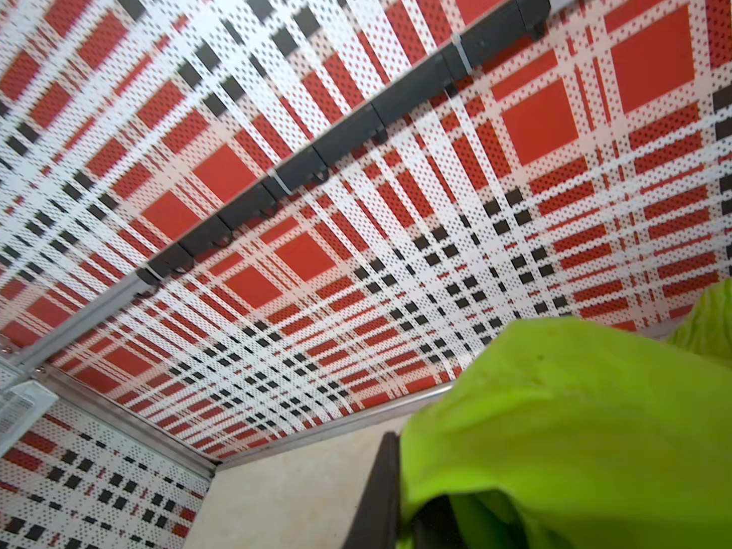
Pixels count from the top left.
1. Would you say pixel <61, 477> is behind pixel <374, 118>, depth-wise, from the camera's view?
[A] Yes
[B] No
A
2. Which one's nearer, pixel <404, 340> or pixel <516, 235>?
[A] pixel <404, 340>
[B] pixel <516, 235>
B
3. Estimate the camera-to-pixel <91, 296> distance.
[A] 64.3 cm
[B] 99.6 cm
A
